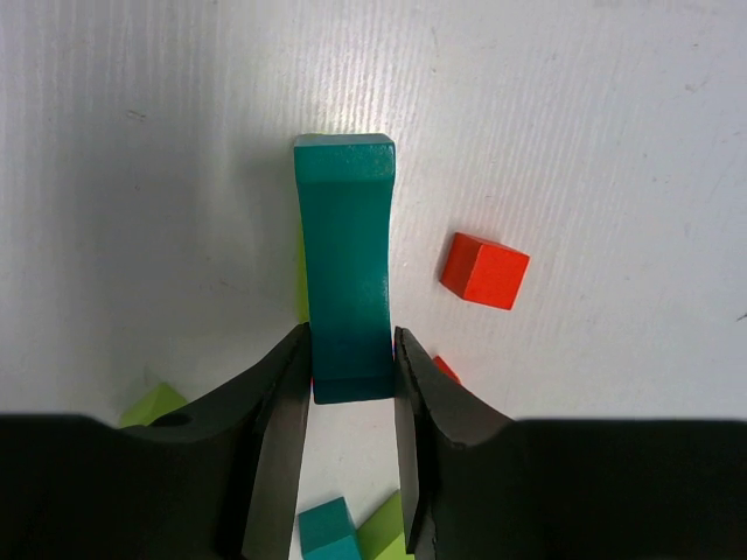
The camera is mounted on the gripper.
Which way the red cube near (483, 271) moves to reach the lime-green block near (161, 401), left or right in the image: left.
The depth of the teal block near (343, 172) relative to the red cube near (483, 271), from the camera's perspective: closer.
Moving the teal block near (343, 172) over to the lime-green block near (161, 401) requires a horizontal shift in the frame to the left.
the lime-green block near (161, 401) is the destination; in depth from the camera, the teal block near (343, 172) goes farther
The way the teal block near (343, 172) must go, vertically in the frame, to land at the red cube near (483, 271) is down.
